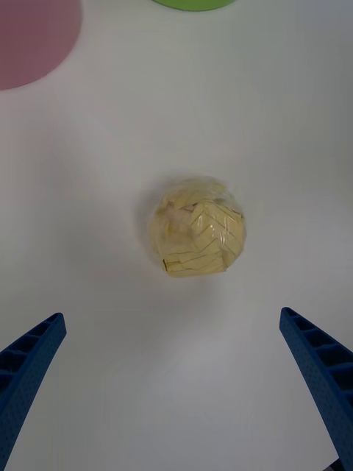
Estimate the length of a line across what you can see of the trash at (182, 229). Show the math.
Real size: about 6.3 cm
Edge pixels: (147, 235), (244, 219)
Size in the image = sqrt((244 - 147)^2 + (235 - 219)^2) = 98 px
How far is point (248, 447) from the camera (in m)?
0.21
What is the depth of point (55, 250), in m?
0.21
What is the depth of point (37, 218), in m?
0.21
